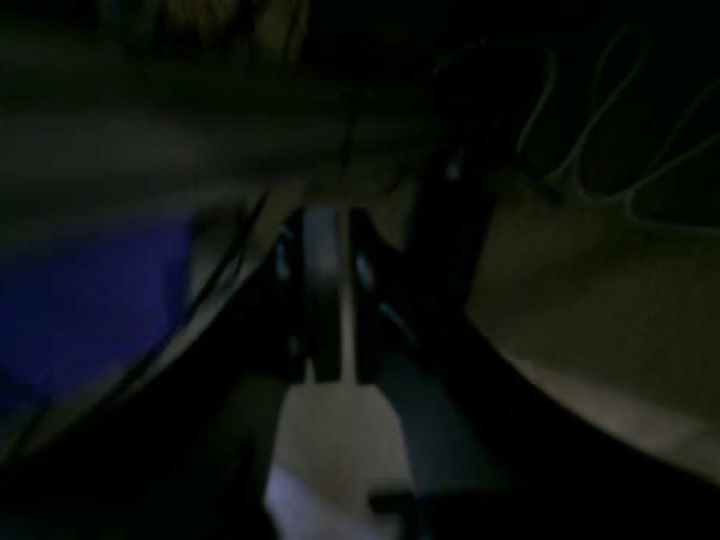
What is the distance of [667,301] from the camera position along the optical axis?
1.651 feet

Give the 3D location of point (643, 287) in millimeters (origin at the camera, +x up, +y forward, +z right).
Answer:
(-21, 510, 341)

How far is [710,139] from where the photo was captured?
0.441 metres

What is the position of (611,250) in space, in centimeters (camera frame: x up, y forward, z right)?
(2.4, 51.3, 30.5)

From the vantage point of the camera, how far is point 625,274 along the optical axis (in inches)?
20.26

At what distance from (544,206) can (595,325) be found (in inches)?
6.59

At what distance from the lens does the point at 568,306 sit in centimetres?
55.2

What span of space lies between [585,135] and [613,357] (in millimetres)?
283

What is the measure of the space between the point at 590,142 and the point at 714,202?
0.141m

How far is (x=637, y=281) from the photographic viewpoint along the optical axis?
0.511 metres

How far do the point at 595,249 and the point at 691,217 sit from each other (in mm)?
98

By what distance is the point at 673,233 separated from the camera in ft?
1.583

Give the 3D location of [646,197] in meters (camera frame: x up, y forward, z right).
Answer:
(0.083, 0.483, 0.327)

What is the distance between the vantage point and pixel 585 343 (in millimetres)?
556

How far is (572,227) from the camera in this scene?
52.4 centimetres

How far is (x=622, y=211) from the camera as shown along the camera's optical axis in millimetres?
497

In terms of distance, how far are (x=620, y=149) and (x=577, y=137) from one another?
4.7cm

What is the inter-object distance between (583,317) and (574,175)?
184 mm
